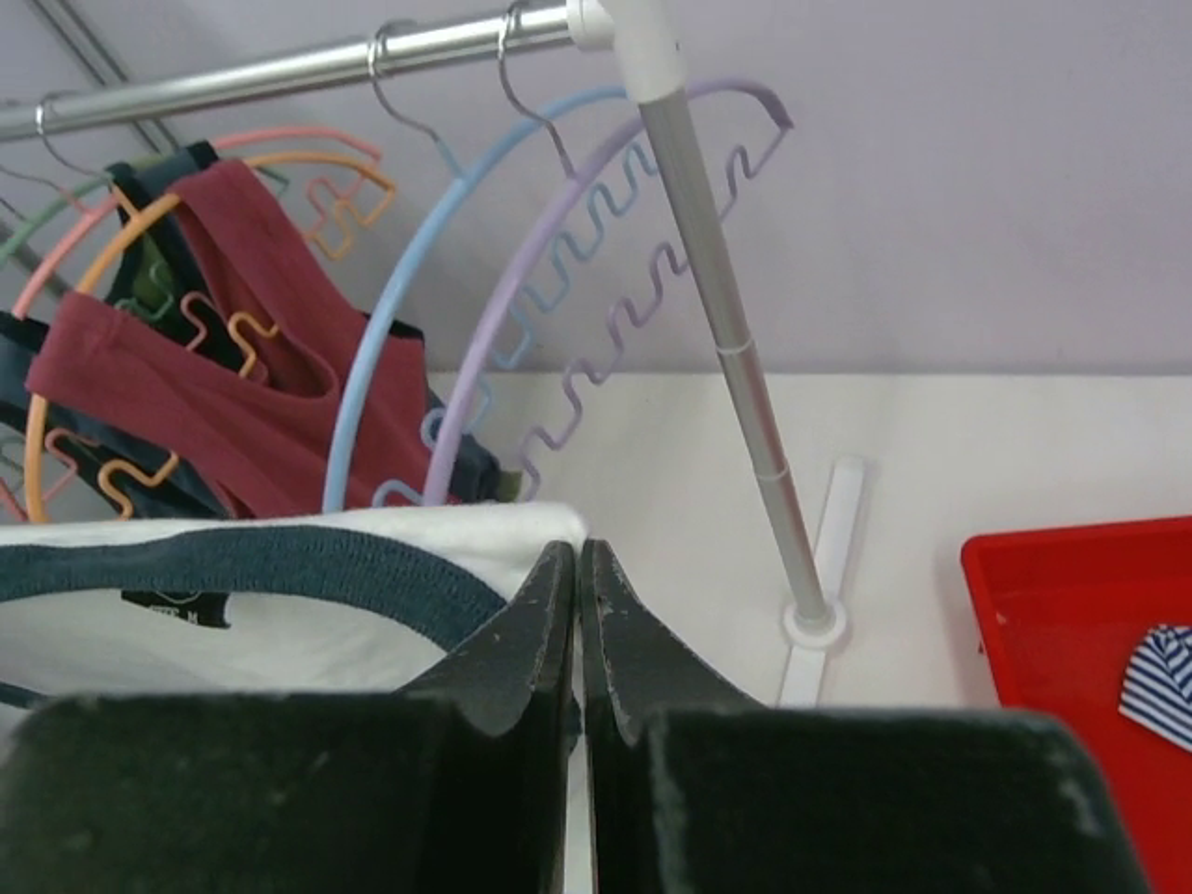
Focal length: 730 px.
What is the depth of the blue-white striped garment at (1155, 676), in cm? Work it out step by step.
True size ≈ 8.1 cm
Edge pixels: (1155, 628), (1155, 732)
Size in pixels = 732 − 628 = 104 px
Distance = focal length × true size ÷ size in pixels = 730 × 8.1 ÷ 104 = 56.9 cm
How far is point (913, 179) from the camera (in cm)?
64.7
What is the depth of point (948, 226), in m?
0.674
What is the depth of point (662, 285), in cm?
82.2
